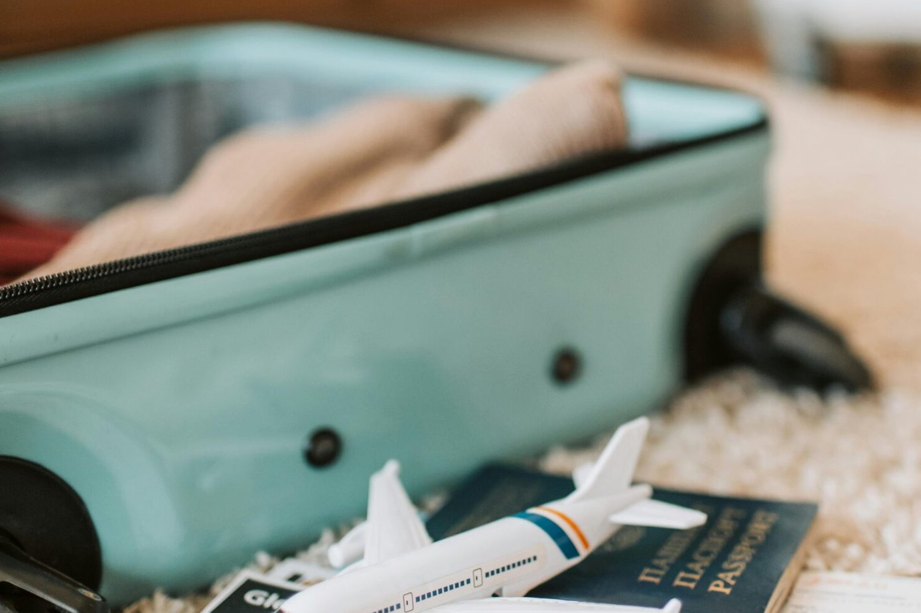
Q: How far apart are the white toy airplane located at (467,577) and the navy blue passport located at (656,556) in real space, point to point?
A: about 0.082 m
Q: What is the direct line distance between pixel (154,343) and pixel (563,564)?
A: about 0.151 m
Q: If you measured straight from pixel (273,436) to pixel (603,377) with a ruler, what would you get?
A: about 0.163 m
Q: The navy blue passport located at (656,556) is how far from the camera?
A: about 0.717 m
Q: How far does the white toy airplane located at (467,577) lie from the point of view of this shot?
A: about 0.664 m
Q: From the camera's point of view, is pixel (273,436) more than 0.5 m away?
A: yes
